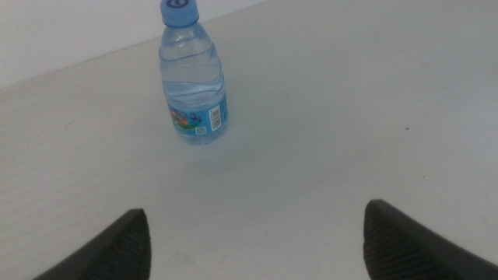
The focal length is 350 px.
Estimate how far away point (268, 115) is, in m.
0.459
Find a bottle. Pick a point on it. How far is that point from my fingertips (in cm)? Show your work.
Where the fingertips would meet: pixel (260, 231), depth ≈ 11.9 cm
Bottle: pixel (195, 78), depth ≈ 33.6 cm
Forward = object depth − fingertip depth = 33.6 − 11.9 = 21.7 cm
Right of the fingertips ≈ -5.5 cm
Down from the fingertips ≈ -9.0 cm
Distance = √(forward² + right² + down²) = √(21.7² + (-5.5)² + (-9.0)²) = 24.1 cm
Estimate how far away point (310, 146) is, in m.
0.418
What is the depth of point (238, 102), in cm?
48.0
